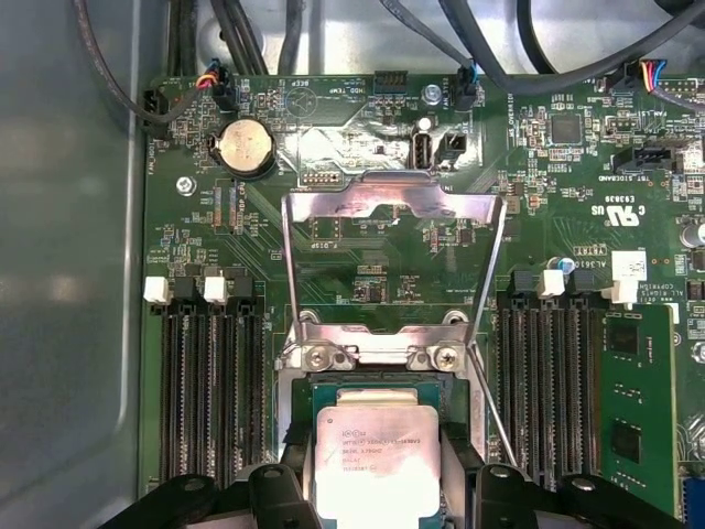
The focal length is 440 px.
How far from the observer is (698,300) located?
16.2 centimetres

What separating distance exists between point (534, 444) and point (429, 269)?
0.244 ft

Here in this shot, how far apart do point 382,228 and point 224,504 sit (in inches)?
4.10

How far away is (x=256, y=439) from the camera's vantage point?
0.524ft

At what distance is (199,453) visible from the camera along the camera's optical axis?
159mm

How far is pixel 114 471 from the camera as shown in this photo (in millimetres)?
149

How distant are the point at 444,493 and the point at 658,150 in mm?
142

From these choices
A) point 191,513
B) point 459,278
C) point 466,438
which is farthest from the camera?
point 459,278

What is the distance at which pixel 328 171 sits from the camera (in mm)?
167

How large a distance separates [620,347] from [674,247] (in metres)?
0.05

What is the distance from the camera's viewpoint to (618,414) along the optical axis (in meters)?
0.14

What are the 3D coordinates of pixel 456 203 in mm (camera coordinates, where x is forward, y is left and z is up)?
(120, -29, 18)

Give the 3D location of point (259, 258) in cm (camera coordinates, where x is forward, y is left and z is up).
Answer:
(16.5, 3.4, 0.4)

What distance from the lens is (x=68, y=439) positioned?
0.416 feet

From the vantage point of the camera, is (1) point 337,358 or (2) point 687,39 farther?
(2) point 687,39

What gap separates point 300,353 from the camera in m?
0.16

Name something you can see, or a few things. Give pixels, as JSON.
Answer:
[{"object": "cover", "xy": [391, 203]}, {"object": "thin levers", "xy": [292, 278]}]

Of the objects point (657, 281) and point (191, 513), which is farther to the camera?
point (657, 281)
